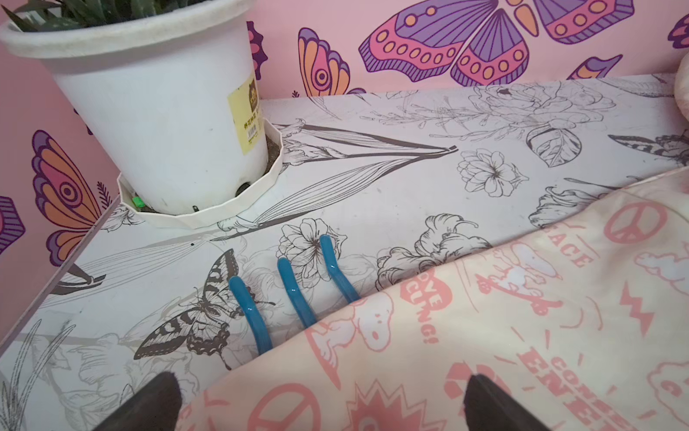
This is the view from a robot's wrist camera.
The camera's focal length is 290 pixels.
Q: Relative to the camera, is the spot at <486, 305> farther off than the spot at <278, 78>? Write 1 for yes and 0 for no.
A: 0
